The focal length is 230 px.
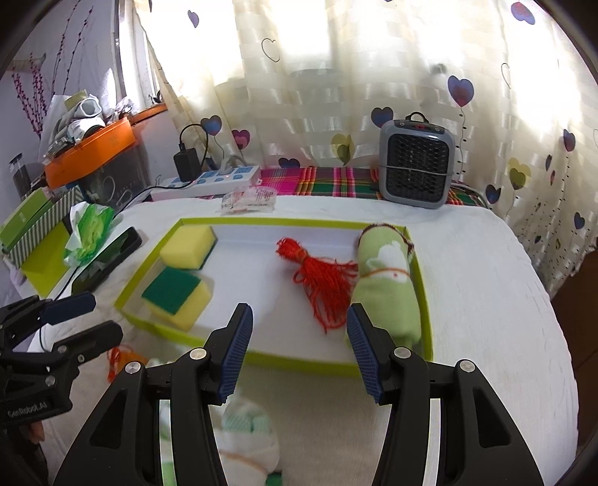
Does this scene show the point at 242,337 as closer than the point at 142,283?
Yes

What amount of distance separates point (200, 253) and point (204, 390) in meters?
0.201

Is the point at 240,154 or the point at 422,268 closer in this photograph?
the point at 422,268

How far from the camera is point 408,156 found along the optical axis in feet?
0.927

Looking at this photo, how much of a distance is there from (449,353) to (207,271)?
10.00 inches

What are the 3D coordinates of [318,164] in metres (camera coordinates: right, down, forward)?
(0.045, -0.184, 0.464)

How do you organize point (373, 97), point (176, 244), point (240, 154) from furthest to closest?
point (240, 154) → point (373, 97) → point (176, 244)

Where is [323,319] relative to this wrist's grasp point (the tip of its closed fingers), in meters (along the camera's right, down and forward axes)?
(0.020, 0.021, 0.055)

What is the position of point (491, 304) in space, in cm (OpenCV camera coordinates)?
(20.4, 5.6, 17.2)

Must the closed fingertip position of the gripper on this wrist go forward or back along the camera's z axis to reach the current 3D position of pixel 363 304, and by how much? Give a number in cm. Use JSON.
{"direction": "forward", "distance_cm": 2.3}

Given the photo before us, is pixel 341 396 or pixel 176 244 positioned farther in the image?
pixel 176 244

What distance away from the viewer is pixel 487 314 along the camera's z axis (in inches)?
6.49

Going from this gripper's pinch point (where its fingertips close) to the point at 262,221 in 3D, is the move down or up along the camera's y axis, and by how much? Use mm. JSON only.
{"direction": "up", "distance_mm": 70}

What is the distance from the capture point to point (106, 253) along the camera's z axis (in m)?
0.278

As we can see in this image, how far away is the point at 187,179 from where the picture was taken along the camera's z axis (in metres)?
0.434

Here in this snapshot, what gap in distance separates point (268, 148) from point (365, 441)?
0.495m

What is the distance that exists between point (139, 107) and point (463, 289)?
0.828m

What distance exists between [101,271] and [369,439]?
374 millimetres

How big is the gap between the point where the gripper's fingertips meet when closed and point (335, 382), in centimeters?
6.9

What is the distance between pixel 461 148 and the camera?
0.362 metres

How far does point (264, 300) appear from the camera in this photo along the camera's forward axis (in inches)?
8.14

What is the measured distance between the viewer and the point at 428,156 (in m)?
0.269

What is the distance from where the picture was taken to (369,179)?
16.45 inches

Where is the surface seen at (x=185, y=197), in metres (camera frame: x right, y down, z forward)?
(-0.230, -0.109, 0.424)

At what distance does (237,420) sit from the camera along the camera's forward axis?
0.351 ft

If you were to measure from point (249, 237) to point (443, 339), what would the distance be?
233 millimetres

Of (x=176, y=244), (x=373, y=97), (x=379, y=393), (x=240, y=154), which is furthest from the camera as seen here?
(x=240, y=154)
